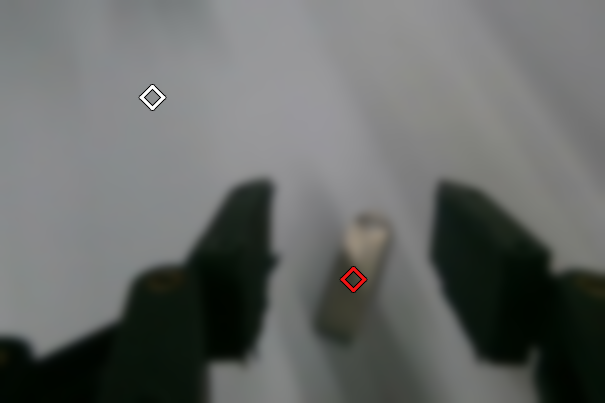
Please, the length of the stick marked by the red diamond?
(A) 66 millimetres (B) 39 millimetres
(B) 39 millimetres
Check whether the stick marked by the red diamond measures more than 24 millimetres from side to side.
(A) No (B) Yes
(A) No
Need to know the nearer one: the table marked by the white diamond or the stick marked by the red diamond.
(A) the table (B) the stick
(B) the stick
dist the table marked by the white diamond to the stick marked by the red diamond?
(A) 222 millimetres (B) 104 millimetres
(B) 104 millimetres
